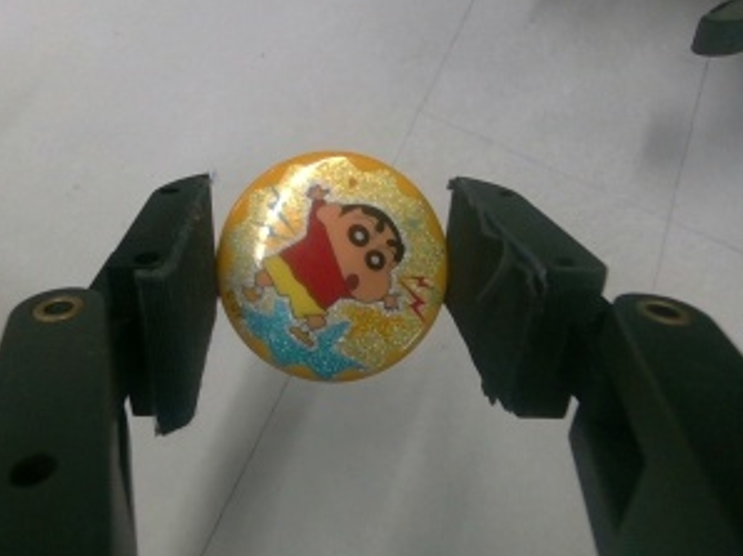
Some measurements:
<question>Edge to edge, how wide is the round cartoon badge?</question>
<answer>4.0cm</answer>
